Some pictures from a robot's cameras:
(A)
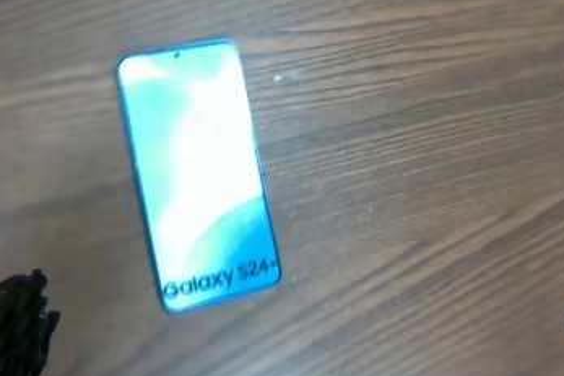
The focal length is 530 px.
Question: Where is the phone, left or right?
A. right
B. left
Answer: B.

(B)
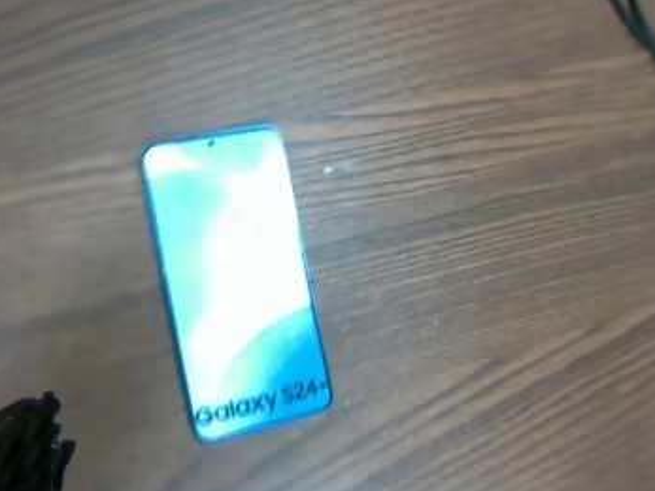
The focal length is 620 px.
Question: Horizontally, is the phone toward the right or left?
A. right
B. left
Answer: B.

